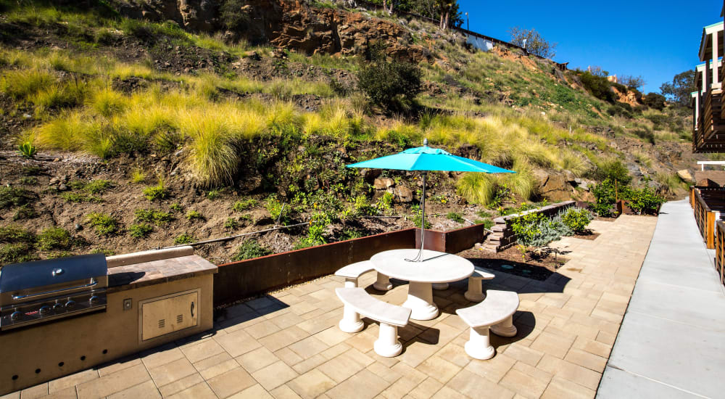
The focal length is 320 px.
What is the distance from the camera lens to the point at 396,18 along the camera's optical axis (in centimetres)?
2789

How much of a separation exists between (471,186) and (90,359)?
26.4ft

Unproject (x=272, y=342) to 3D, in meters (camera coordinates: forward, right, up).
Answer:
(2.98, -0.83, -1.32)

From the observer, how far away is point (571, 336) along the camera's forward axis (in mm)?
3131

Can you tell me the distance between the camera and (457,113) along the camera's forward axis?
13695mm

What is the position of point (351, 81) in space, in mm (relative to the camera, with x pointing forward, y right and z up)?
(14906, -484, 5421)

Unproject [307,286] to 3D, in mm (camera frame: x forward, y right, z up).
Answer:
(4375, -739, -1180)

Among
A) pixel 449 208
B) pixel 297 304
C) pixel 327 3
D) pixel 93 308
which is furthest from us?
pixel 327 3

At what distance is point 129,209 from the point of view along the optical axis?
4.64 metres

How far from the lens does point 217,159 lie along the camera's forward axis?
569 cm

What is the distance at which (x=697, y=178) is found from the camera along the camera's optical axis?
17844 millimetres

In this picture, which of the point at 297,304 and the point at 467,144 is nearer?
the point at 297,304

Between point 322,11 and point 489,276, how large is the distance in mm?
20878

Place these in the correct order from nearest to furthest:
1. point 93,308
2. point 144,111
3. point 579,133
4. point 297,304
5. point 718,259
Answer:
point 93,308
point 297,304
point 718,259
point 144,111
point 579,133

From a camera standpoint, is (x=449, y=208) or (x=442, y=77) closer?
(x=449, y=208)

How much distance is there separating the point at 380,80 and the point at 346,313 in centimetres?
1003

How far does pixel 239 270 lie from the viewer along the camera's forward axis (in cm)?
380

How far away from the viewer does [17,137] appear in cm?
549

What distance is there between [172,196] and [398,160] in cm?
385

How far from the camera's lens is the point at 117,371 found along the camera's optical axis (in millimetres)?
2506

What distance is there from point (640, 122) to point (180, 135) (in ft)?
127

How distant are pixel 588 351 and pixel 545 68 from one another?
40.3m

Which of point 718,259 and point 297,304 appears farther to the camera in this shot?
point 718,259
